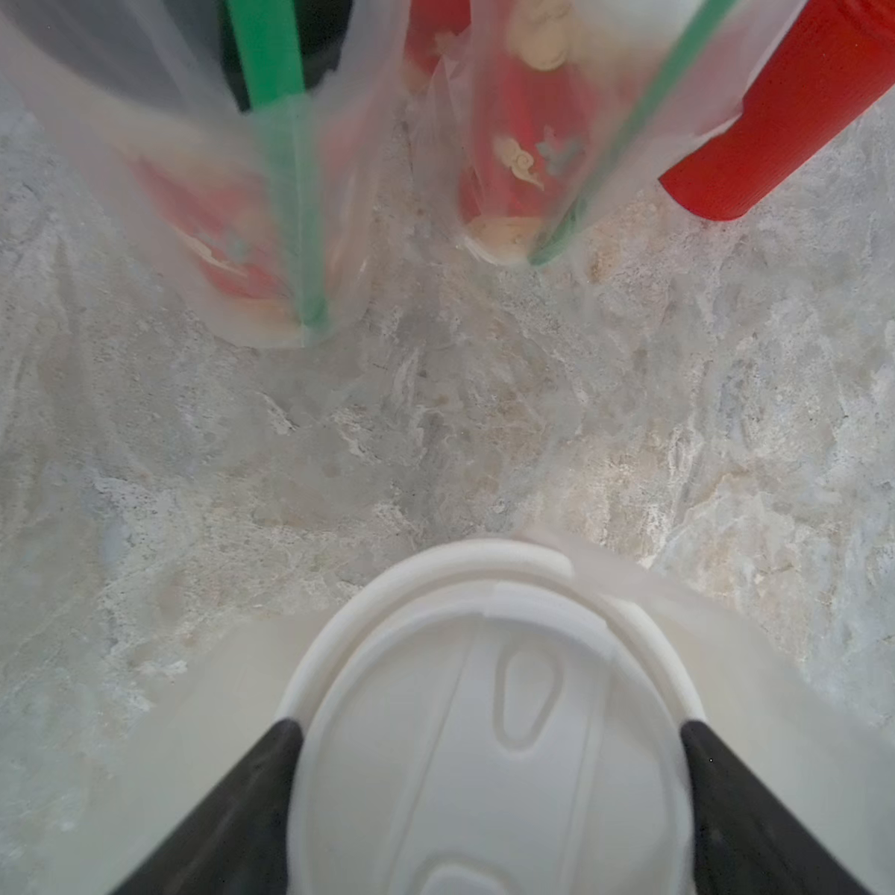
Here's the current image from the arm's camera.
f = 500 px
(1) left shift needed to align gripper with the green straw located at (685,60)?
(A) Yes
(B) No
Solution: (B)
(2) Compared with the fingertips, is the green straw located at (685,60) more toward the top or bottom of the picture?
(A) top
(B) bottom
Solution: (A)
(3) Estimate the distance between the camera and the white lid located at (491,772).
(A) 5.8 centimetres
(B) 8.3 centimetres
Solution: (B)
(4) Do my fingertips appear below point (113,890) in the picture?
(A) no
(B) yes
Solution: (A)
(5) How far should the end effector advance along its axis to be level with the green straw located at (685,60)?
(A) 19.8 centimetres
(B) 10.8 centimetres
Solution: (B)
